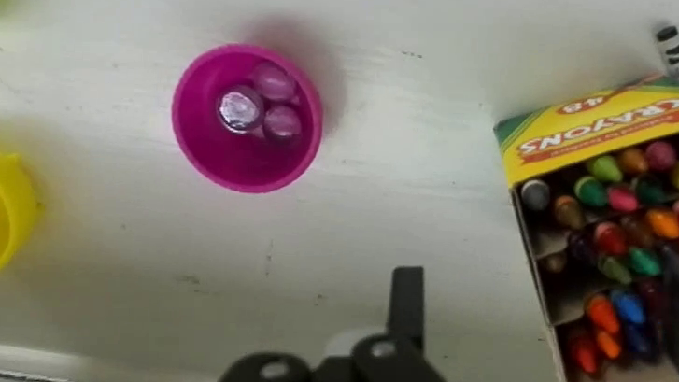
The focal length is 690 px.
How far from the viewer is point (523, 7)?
0.277m

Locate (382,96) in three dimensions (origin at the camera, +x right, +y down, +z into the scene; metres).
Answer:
(0.019, -0.041, 0.299)

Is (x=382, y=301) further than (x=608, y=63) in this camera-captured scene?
Yes

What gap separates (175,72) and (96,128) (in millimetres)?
47

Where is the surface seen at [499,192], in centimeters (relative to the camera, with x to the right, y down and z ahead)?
(7.3, 0.1, 30.5)

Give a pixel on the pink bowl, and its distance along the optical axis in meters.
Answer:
[194, 130], 0.290 meters

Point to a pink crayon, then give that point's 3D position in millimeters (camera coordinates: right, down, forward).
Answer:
[621, 198], at (84, 2, 197)

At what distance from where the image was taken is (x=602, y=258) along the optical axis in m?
0.194

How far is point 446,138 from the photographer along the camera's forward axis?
30.1 centimetres

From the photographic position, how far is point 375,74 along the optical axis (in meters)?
0.297

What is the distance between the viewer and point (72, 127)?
0.328 m

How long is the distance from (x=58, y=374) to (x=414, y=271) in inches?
11.22

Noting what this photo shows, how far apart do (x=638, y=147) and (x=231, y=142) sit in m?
0.170

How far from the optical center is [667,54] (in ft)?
0.882

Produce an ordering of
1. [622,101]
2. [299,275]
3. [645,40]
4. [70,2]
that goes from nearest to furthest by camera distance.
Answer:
1. [622,101]
2. [645,40]
3. [70,2]
4. [299,275]

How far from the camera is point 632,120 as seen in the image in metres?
0.223

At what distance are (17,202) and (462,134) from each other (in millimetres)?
194

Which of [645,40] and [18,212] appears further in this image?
[18,212]

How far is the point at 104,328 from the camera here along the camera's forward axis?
36.3 cm
